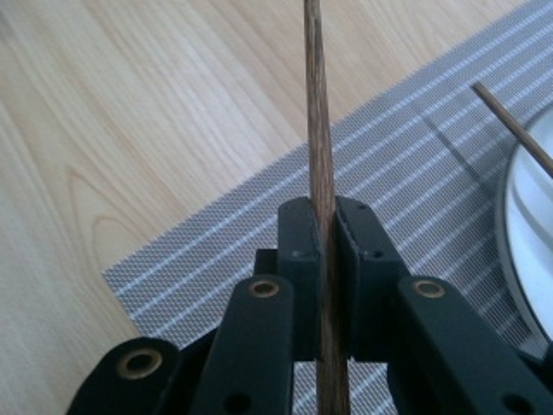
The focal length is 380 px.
> From this vantage point, how far off is point (137, 383)?
5.2 cm.
> Where along the depth axis is point (479, 206), counting from the camera?
20.8 cm.
> Estimate the distance from the camera to point (23, 68).
20.7 cm.
> Checking: how far is point (125, 73) from my camera right now?
21.1 cm.
> camera to point (102, 327) longer than camera to point (6, 76)? Reply YES or NO.
NO.
> Report the point-to-point distance between point (6, 76) and point (137, 383).
21.8 cm.
> What distance separates point (479, 206) from point (102, 327)?
20.4 cm.
